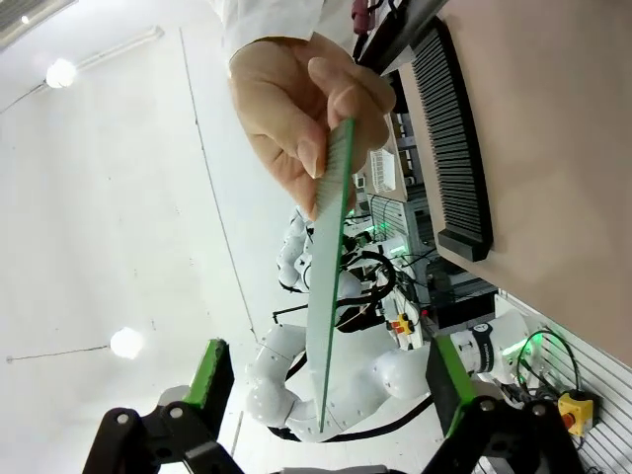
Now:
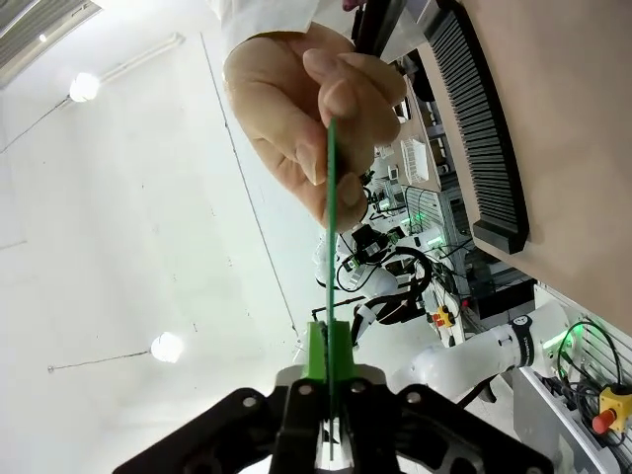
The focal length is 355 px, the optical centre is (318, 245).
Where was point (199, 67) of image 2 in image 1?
[176, 63]
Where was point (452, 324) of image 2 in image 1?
[411, 331]
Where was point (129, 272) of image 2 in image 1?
[91, 265]
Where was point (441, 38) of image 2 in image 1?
[421, 54]
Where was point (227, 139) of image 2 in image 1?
[197, 137]
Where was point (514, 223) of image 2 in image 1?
[479, 233]
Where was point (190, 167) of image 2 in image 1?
[158, 162]
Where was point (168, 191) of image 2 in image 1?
[134, 185]
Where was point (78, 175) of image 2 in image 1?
[46, 163]
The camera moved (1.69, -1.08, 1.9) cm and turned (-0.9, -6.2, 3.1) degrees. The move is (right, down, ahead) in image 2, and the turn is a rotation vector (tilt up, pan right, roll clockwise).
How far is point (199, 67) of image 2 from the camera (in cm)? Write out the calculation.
In image 1: (176, 63)
Lens distortion: too large to triangulate
Depth by eye ≈ 479.3 cm
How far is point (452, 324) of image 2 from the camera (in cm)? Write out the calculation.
In image 1: (411, 331)
Lens distortion: too large to triangulate
Depth by eye ≈ 193.1 cm
